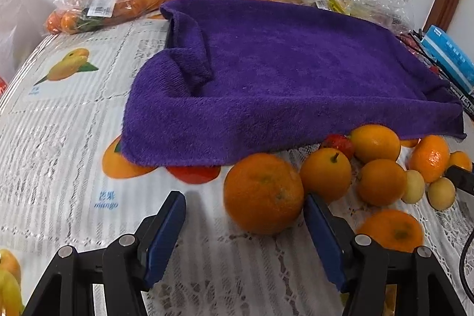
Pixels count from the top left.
Which edge should a side-to-side scan start from, right or left, if the larger orange @ <375, 142> is meant to come after the large orange @ <263, 190>? Answer in JSON.
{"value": "left"}
Suppose the camera faces due south. Is the larger orange @ <375, 142> on the east or west side of the large orange @ <263, 190>? Answer in JSON.
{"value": "west"}
With a dark bar growing down from the image's top, would the larger orange @ <375, 142> stay uncovered longer than the large orange @ <263, 190>? Answer in JSON.
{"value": "no"}
Of the larger orange @ <375, 142> and the large orange @ <263, 190>, is the large orange @ <263, 190> the one that isn't nearer the camera? Answer in JSON.
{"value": "no"}
